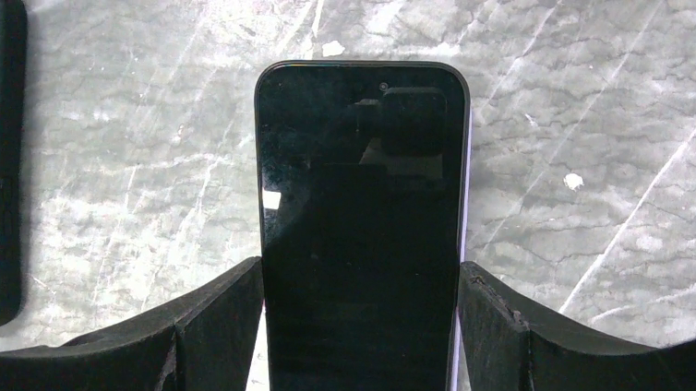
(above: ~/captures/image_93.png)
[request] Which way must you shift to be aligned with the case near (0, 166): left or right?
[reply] left
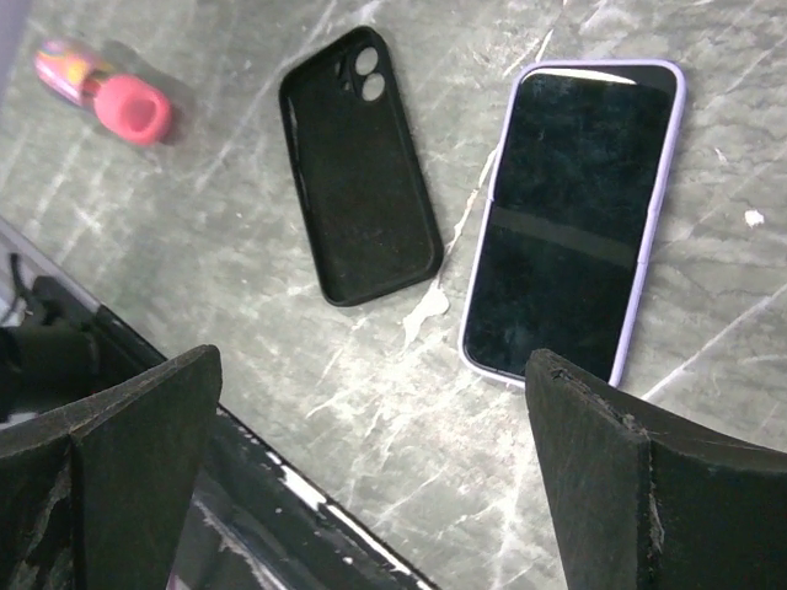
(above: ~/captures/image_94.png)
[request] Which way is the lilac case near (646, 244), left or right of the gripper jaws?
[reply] right
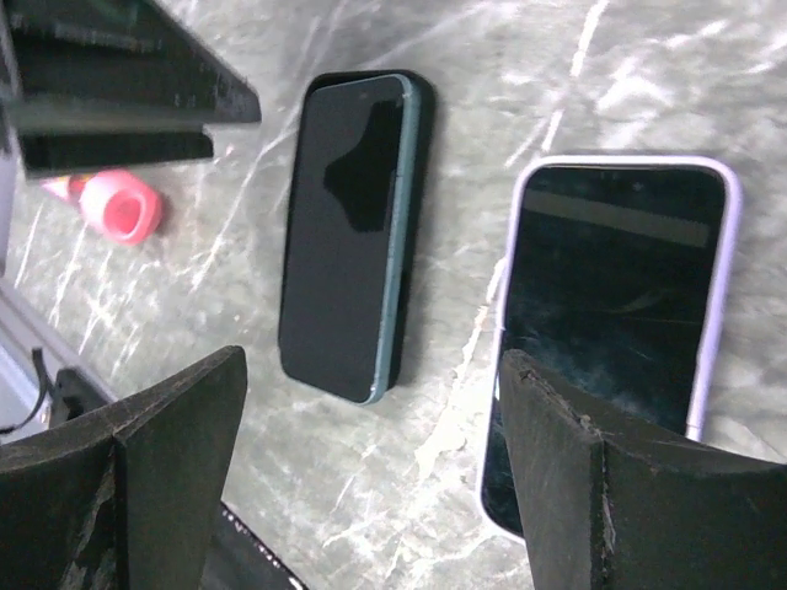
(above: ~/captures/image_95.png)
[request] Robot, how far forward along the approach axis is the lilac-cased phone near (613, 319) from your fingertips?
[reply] 1.3 in
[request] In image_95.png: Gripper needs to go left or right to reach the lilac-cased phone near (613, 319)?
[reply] right
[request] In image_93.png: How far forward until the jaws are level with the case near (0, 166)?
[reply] 1.8 in
